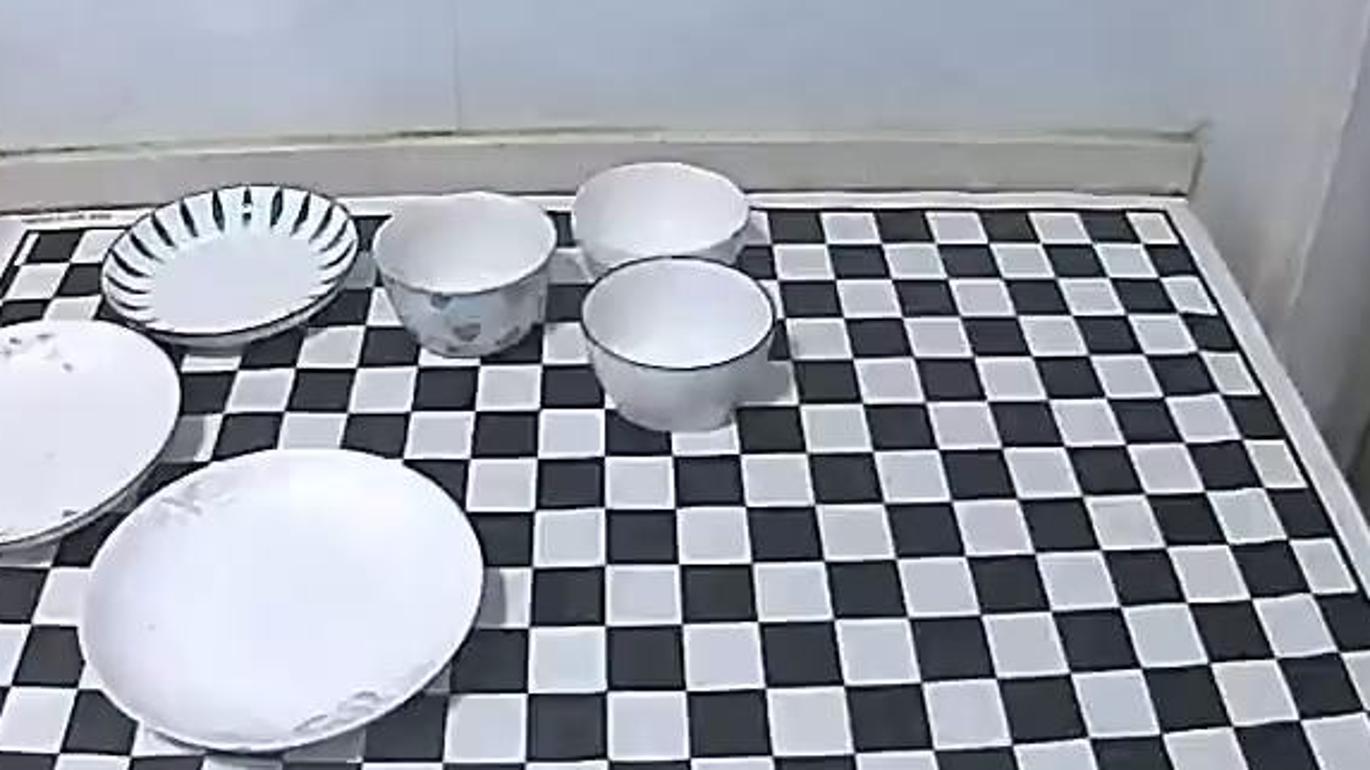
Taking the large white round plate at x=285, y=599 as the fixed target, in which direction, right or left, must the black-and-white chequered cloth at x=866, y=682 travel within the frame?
left
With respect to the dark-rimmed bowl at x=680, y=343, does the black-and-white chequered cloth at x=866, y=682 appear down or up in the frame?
down
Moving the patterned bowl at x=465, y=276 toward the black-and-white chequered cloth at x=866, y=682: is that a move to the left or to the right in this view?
right
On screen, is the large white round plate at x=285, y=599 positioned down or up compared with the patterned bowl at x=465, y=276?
down
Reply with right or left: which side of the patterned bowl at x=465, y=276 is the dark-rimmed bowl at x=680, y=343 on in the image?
right
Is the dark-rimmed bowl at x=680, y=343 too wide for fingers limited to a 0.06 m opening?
yep
